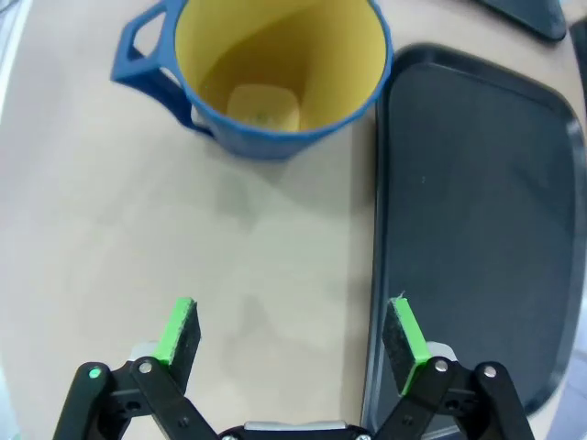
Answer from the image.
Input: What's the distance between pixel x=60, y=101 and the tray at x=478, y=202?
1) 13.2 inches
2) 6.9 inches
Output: 1
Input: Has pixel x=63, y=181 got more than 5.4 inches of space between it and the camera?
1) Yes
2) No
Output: 1
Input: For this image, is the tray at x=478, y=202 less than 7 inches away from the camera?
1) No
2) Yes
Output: 1
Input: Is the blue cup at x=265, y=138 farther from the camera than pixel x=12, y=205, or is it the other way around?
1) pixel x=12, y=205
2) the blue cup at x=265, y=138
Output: 1
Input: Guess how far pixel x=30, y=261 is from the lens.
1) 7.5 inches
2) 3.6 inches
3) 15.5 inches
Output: 1
